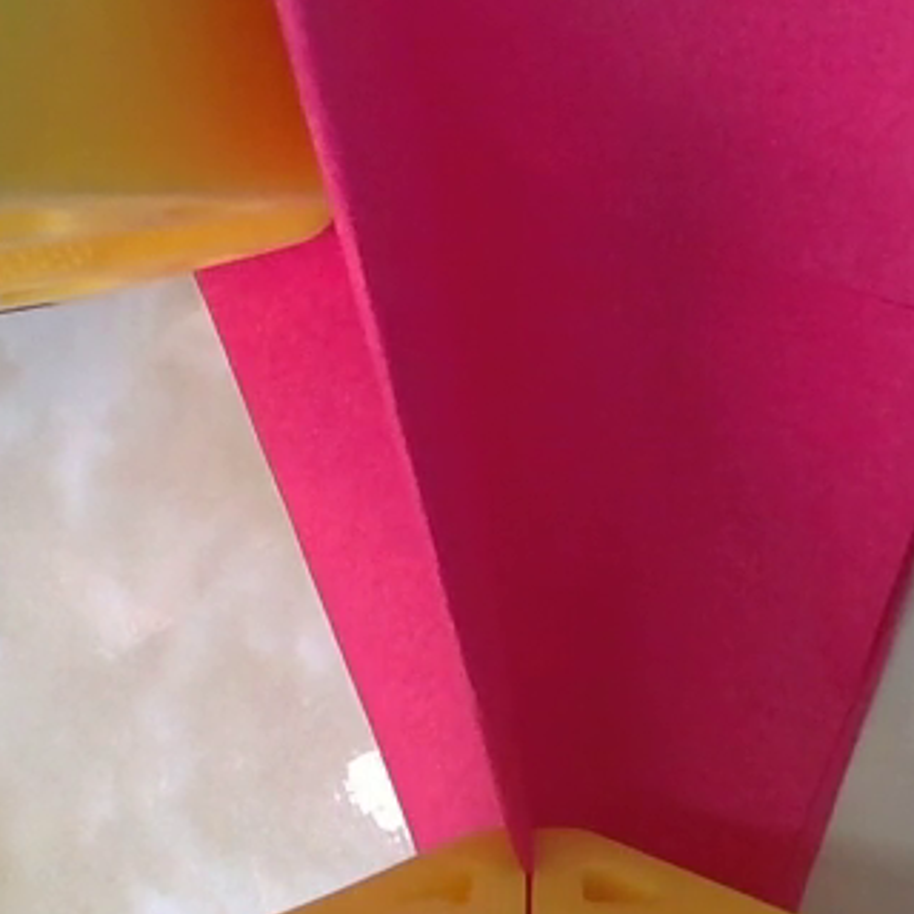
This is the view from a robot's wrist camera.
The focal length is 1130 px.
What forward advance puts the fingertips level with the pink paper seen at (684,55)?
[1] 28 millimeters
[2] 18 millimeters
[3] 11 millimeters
[1] 28 millimeters
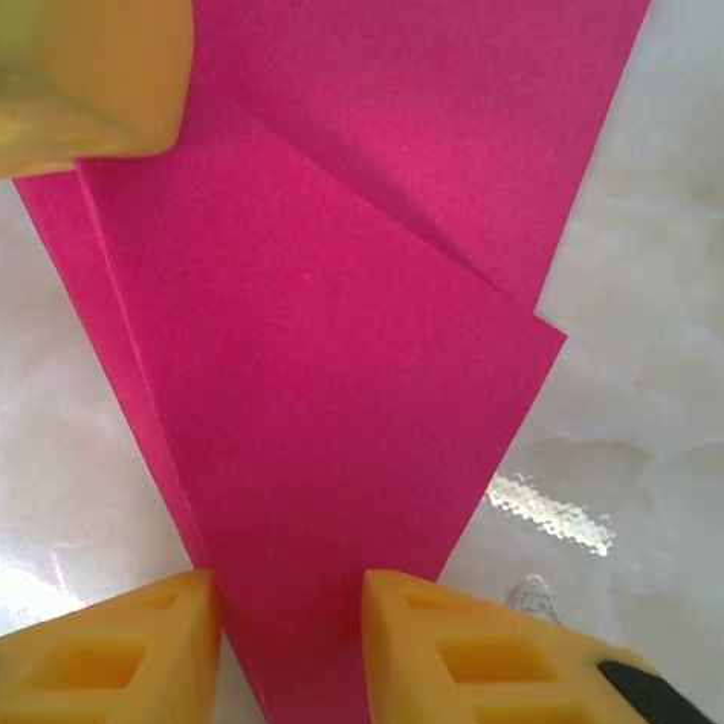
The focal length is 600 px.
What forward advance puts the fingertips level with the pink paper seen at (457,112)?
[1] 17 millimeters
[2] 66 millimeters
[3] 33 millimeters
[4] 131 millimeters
[3] 33 millimeters
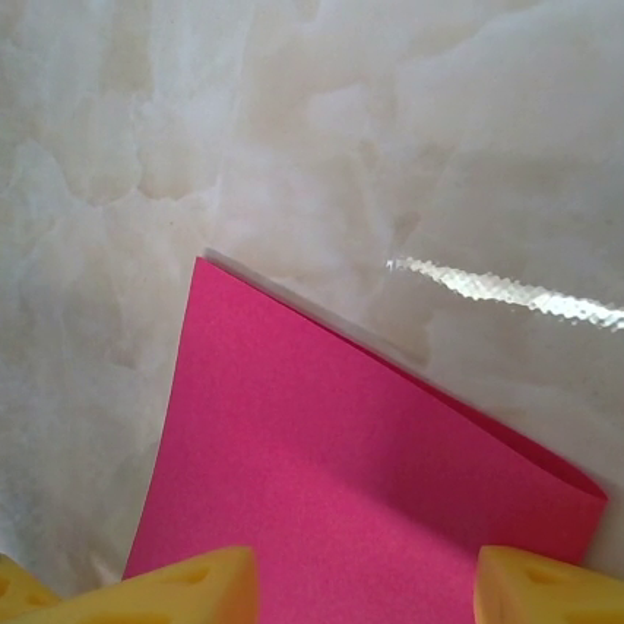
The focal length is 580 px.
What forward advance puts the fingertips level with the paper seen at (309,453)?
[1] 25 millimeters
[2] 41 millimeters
[1] 25 millimeters
